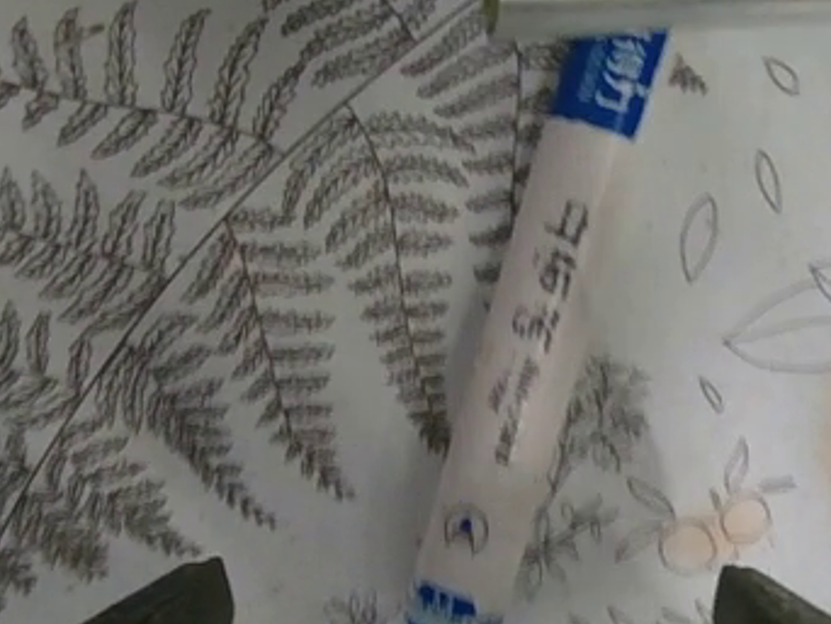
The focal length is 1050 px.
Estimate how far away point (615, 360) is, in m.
0.163
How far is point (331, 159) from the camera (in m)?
0.151
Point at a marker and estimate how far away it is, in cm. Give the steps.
Position in the image: (489, 494)
Edge pixels: (484, 329), (585, 356)
Span in pixels = √((585 − 484)² + (356 − 329)²) = 105 px
Physical span ≈ 1.5 cm
Distance = focal length × physical span ÷ span in pixels = 1050 × 1.5 ÷ 105 = 15.0 cm
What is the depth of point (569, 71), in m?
0.140
